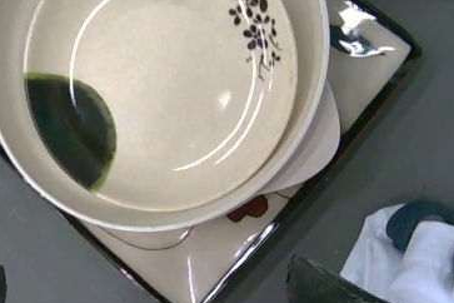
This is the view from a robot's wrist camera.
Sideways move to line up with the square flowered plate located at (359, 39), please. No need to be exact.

12 cm right

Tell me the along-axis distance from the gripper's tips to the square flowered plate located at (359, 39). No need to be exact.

approximately 17 cm

